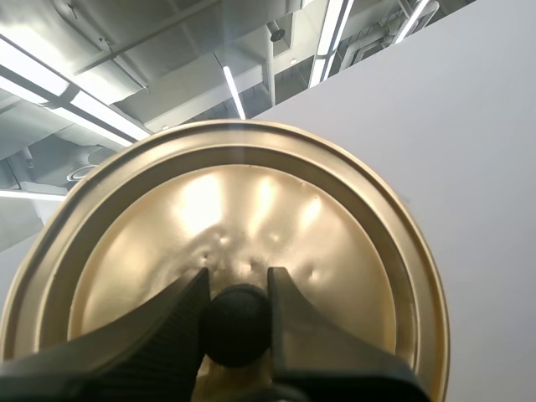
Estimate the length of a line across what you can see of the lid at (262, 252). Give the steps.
Actual size ≈ 15.7 cm
Opposite edges: (43, 231), (435, 269)
Size in pixels = √((435 - 43)² + (269 - 231)²) = 394 px
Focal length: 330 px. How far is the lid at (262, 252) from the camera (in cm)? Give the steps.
Depth = focal length · actual size / size in pixels = 330 · 15.7 / 394 = 13.1 cm
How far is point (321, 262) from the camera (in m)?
0.139
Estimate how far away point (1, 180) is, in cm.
276.3
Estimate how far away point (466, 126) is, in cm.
37.2
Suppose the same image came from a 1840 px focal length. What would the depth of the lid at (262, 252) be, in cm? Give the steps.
Depth = focal length · actual size / size in pixels = 1840 · 15.7 / 394 = 73.3 cm
